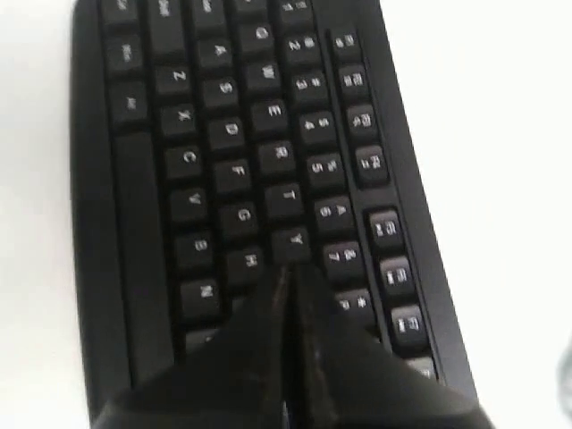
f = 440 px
1. In three-dimensional space, how far apart are the spot at [16, 204] and the spot at [391, 223]? Round it.
16 centimeters
2. How far back from the lens is the spot at [391, 223]? Round it.
17 centimeters
3. Range to the spot at [16, 204]? Round it.
19 centimeters
4. What's the depth of the spot at [434, 91] in this frame? Round it.
20 centimeters
5. What distance is there between the spot at [434, 91] and the spot at [68, 204]? Round it.
17 centimeters
